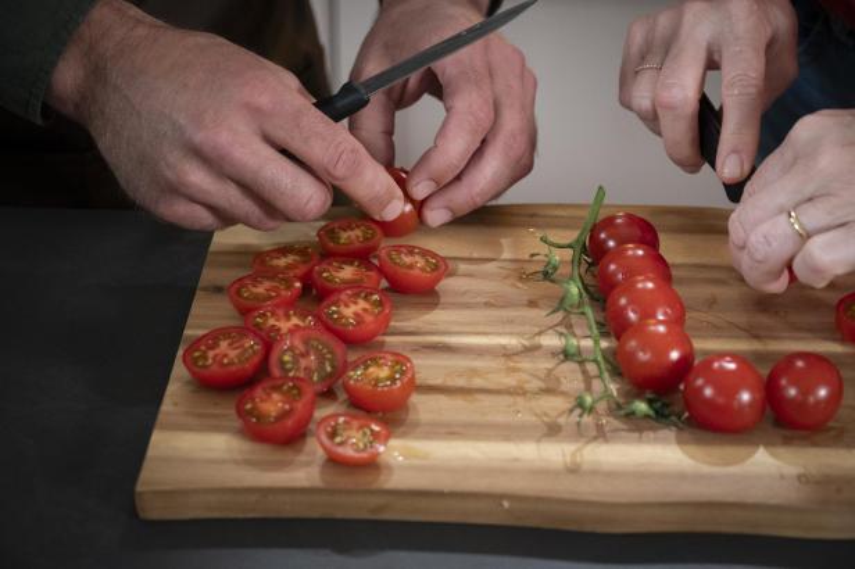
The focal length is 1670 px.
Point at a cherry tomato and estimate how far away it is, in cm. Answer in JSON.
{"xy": [225, 357], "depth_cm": 70.3}
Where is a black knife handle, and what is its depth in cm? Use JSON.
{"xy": [343, 102], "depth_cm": 75.2}
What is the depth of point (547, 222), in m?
0.84
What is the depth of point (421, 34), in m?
0.82
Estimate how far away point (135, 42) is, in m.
0.75
